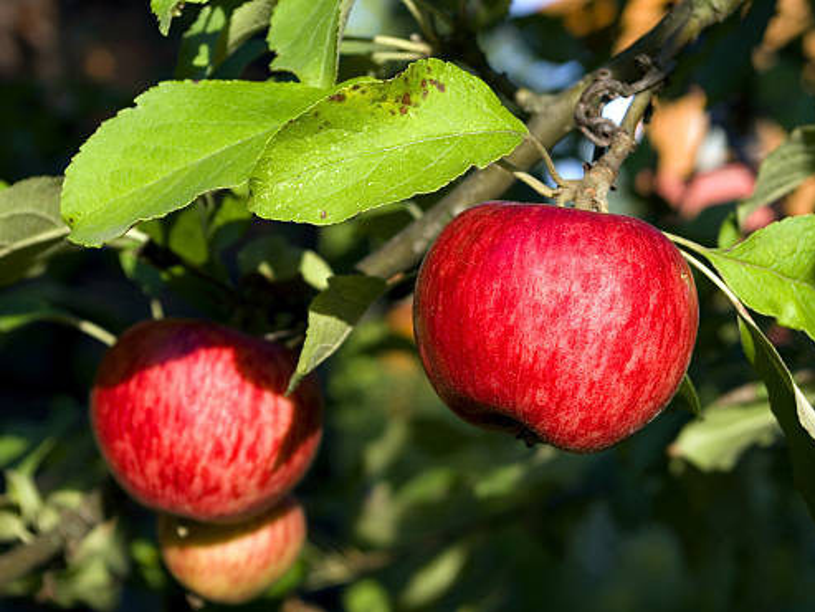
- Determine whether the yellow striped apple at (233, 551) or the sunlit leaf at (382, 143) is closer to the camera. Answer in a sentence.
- The sunlit leaf is nearer.
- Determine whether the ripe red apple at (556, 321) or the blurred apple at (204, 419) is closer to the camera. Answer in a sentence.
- The ripe red apple is nearer.
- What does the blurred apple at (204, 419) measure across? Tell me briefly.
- 76 millimeters
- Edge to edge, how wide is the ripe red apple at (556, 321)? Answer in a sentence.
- My estimate is 74 millimeters.
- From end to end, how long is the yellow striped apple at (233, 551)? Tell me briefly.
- Around 54 millimeters, longest side.
